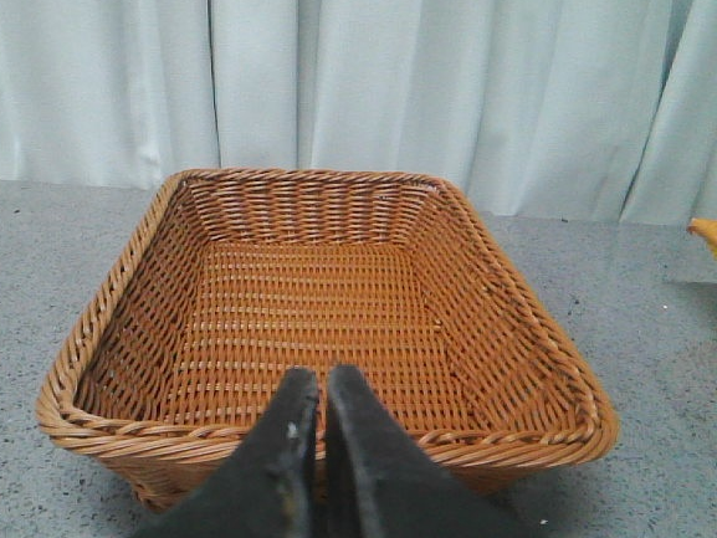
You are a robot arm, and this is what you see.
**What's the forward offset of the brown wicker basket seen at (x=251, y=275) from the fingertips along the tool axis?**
~341 mm

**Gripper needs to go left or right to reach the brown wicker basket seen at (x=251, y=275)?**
Left

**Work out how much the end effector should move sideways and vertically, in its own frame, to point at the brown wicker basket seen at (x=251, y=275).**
Left by 48 mm / down by 99 mm

